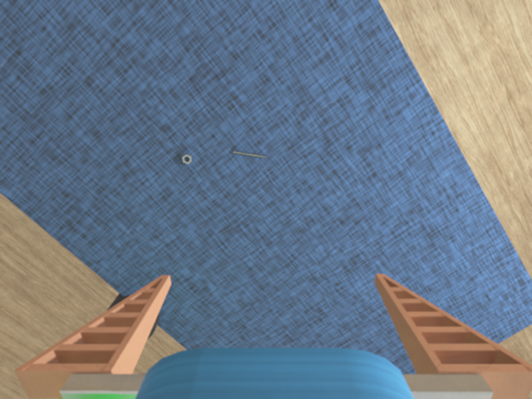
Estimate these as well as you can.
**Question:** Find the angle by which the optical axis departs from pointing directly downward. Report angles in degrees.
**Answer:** 18 deg.

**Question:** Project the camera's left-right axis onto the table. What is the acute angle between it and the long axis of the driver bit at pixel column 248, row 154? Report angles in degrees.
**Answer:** 9 deg.

